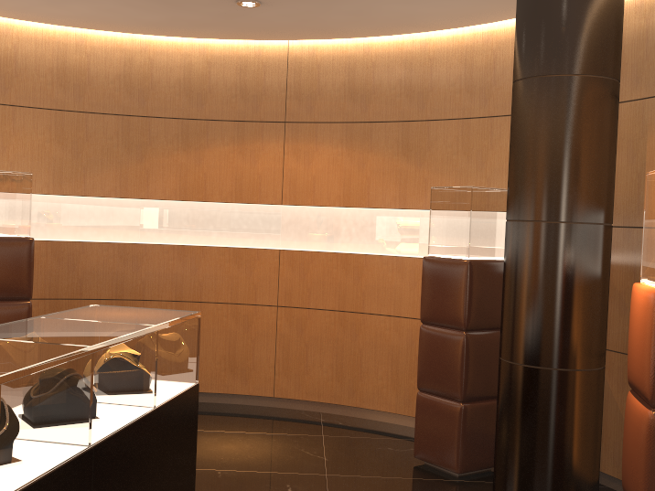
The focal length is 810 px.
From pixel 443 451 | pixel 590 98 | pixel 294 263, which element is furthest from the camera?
pixel 294 263

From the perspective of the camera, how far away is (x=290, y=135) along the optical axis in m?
7.28

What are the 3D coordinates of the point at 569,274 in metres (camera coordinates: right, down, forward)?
(1.37, 0.17, 4.65)

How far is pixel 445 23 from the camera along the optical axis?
6.38 m

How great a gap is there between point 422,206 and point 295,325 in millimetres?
1589

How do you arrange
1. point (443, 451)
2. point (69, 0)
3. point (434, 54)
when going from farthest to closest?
point (434, 54)
point (69, 0)
point (443, 451)

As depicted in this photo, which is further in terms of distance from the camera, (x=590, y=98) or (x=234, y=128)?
(x=234, y=128)

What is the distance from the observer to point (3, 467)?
2.38 m

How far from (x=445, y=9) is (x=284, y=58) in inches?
70.9

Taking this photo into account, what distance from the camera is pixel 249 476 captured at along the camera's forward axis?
5.39m

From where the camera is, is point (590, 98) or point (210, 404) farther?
point (210, 404)

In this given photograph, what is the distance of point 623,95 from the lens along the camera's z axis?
5473 mm

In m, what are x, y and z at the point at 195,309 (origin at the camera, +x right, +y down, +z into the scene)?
(-1.21, 0.59, 7.39)

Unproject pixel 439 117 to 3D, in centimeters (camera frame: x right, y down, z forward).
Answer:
(92, -106, 673)

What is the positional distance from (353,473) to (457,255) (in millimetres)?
1661

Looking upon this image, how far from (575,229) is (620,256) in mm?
989

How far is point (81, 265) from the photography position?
7.17 meters

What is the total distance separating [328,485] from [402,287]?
213 centimetres

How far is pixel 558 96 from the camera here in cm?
464

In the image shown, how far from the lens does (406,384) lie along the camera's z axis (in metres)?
6.91

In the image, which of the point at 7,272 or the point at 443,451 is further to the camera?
the point at 7,272

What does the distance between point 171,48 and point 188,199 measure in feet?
4.53

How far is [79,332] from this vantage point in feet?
10.7
